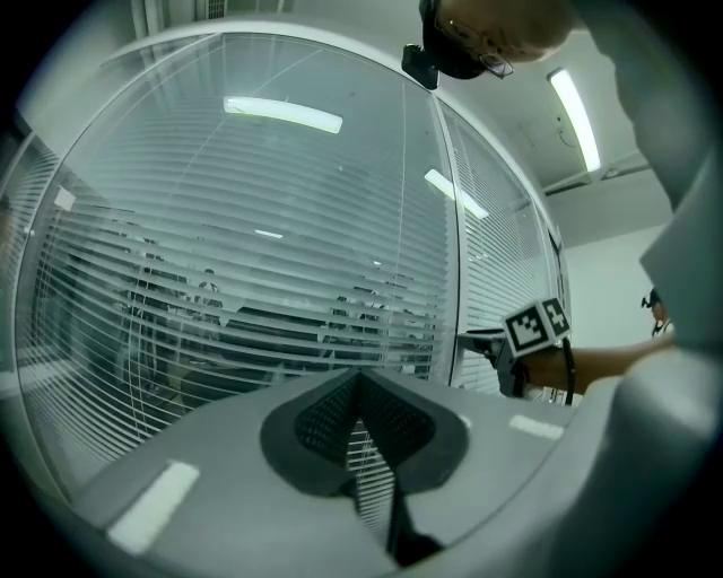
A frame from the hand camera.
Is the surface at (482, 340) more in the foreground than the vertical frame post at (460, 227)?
yep
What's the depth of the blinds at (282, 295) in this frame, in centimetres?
23.8 centimetres
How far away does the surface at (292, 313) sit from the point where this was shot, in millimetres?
240 millimetres
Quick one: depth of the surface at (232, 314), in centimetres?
20.6 centimetres
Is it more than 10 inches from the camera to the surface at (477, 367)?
yep
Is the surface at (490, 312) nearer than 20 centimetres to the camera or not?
nope
